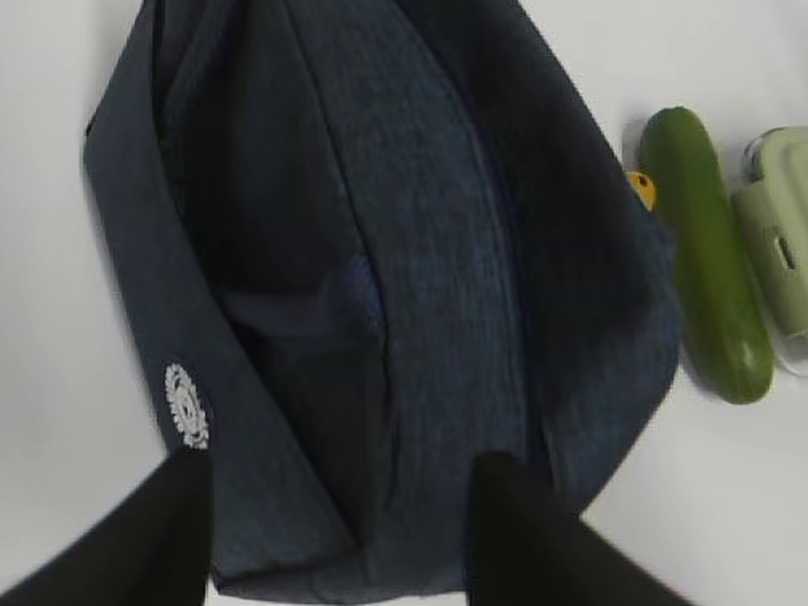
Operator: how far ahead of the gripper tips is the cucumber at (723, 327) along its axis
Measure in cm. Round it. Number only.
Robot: 25
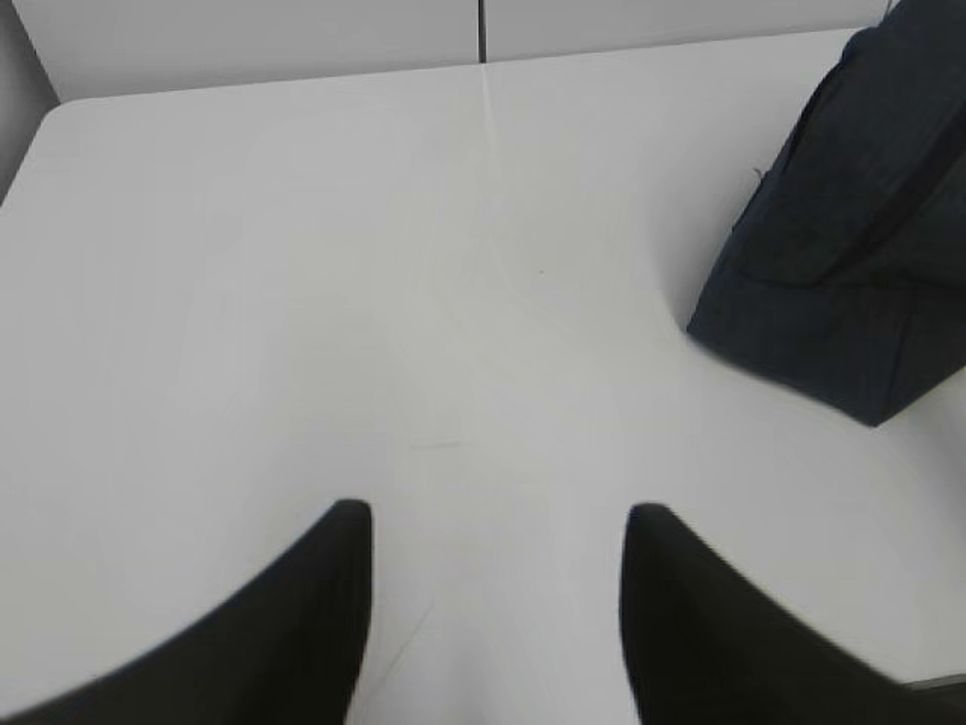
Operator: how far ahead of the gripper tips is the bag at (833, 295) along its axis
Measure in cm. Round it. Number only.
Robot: 20
